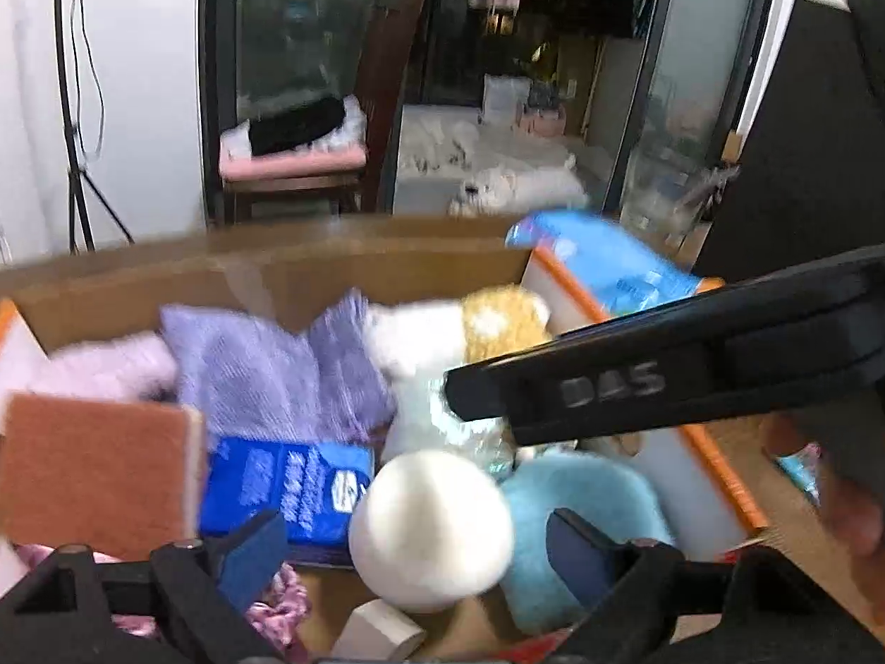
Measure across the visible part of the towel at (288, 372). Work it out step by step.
True span ≈ 9.6 cm
Opposite edges: (178, 381), (374, 365)
Span in the image = √((374 − 178)² + (381 − 365)²) = 197 px
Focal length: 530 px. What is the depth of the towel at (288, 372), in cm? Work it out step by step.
Distance = focal length × true span ÷ span in the image = 530 × 9.6 ÷ 197 = 25.8 cm
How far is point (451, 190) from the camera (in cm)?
230.3
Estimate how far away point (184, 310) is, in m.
0.270
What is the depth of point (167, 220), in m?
1.571
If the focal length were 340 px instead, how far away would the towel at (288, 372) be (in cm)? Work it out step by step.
Distance = focal length × true span ÷ span in the image = 340 × 9.6 ÷ 197 = 16.6 cm
